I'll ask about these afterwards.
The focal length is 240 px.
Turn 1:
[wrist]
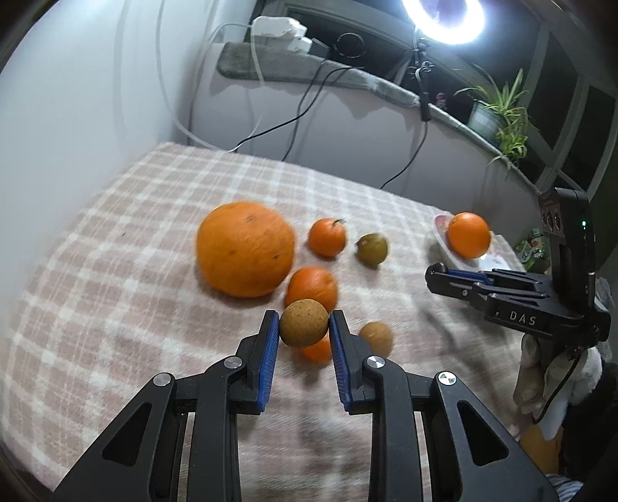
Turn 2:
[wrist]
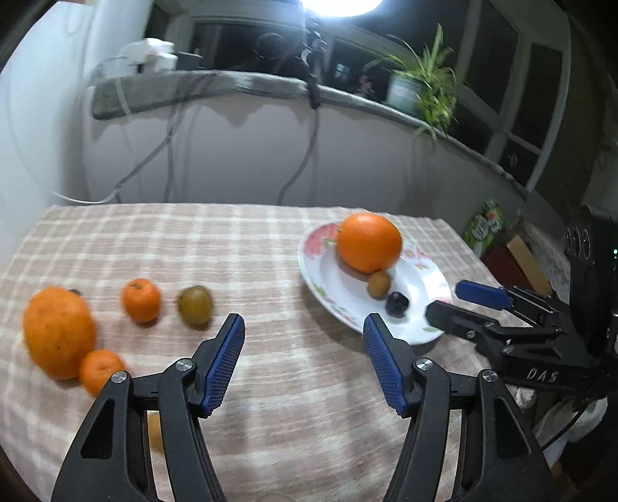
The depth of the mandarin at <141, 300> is 6 inches.
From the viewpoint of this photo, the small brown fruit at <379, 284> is 9 inches away.
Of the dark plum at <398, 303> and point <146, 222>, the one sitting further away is point <146, 222>.
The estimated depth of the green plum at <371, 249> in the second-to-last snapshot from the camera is 9 inches.
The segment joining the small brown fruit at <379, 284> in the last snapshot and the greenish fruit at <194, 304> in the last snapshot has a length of 7 inches.
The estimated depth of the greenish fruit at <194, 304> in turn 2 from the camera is 7 inches.
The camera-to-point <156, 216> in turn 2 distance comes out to 11 inches.
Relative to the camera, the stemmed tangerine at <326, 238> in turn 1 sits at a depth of 8 inches.
